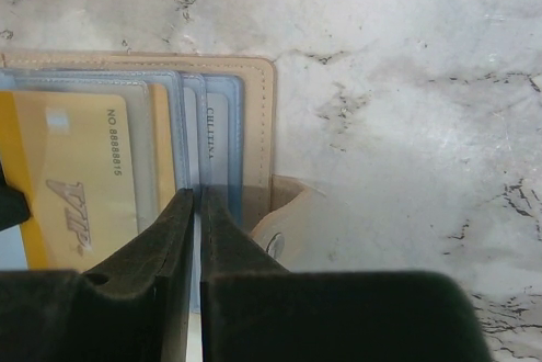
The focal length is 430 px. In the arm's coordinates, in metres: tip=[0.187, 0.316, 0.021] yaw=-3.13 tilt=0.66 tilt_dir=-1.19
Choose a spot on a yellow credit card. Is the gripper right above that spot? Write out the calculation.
Yellow credit card: pixel (62, 142)
Spot straight below the gripper: (208, 189)
Offset right in the picture ≈ -0.053 m
Offset up in the picture ≈ 0.018 m
Picture right, in the arm's axes = (cos(yaw), sin(yaw)) = (cos(-3.13), sin(-3.13)) = (-1.000, -0.012)
Picture up, in the arm's axes = (-sin(yaw), cos(yaw)) = (0.012, -1.000)
Move = offset right × picture right + offset up × picture up = -0.053 × (-1.000, -0.012) + 0.018 × (0.012, -1.000) = (0.053, -0.017) m
Target = tip + move = (0.187, 0.316) + (0.053, -0.017) = (0.240, 0.299) m
Distance to move = √(0.053² + (-0.017)²) = 0.056 m
Lined up (within 0.02 m)? 0.056 ≥ 0.02, so no
